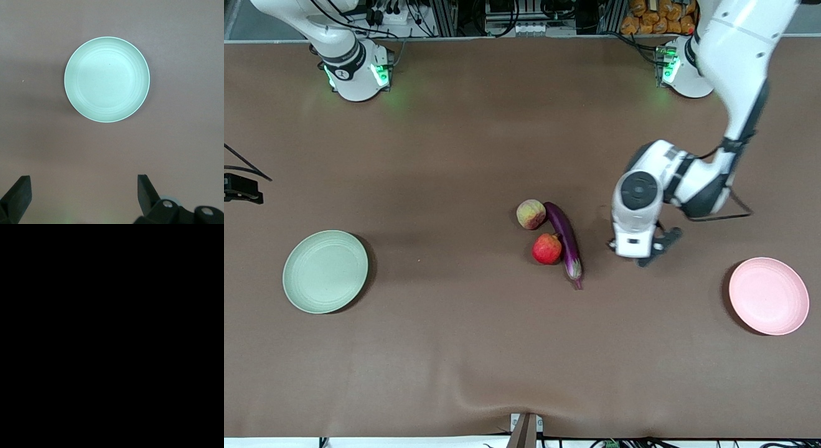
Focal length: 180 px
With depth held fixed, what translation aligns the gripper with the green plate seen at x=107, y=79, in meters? Right 0.043 metres, up 0.111 metres.
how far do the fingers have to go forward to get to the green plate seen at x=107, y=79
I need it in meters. Approximately 0.344 metres.
